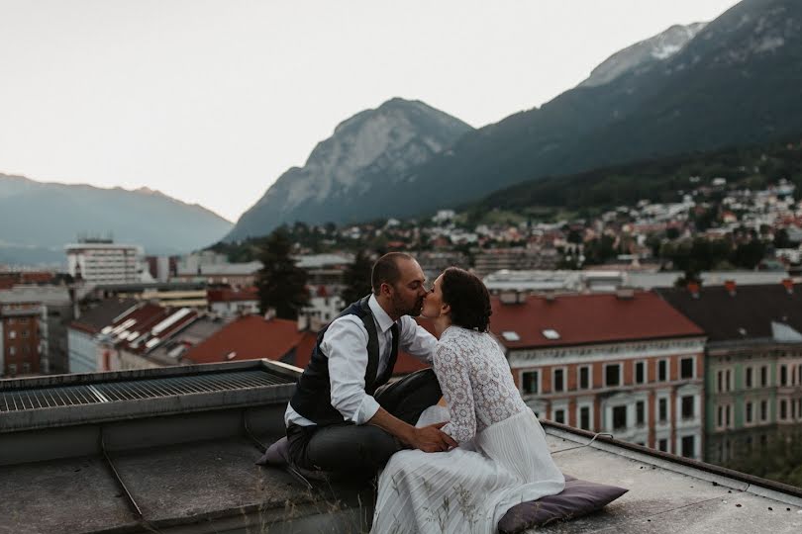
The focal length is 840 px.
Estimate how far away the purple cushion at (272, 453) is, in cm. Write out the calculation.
Opposite edges: (256, 462), (289, 462)
Physical size ≈ 19.4 cm
Apparent size = 289 - 256 = 33 px
Depth = focal length * physical size / apparent size = 840 * 19.4 / 33 = 493.8 cm
